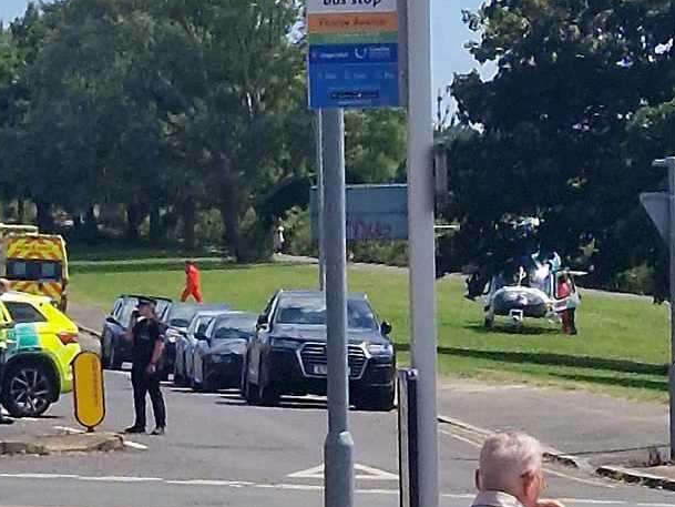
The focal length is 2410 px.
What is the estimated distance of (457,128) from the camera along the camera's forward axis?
6132cm

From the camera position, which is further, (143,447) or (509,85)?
(509,85)

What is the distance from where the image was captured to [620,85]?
186ft

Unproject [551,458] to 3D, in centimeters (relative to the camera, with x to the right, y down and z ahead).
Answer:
(282, 271, 3195)

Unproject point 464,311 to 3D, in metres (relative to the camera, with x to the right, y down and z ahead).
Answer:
(4.02, 1.83, 76.58)

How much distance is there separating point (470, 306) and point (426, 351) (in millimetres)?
68309

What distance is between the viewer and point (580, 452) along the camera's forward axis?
32329 millimetres

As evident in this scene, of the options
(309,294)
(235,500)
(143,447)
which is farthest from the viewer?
(309,294)

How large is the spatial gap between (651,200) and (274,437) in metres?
6.96

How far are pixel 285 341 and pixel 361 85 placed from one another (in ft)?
94.7

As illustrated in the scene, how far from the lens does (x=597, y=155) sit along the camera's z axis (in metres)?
55.6

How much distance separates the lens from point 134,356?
3261 centimetres

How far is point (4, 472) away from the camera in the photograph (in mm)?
27927

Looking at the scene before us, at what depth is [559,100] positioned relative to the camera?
57.1 m

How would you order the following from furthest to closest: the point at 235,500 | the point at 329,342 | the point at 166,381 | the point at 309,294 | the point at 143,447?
1. the point at 166,381
2. the point at 309,294
3. the point at 143,447
4. the point at 235,500
5. the point at 329,342

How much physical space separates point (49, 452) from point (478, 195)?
28.2 metres

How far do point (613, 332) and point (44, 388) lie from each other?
3435cm

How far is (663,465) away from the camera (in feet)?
97.7

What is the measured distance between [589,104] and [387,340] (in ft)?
61.9

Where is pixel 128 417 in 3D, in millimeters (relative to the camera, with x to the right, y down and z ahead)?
(-3164, 2480, 36272)

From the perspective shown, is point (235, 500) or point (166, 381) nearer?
point (235, 500)

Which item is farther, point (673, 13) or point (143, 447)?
point (673, 13)

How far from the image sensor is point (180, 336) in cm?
4715
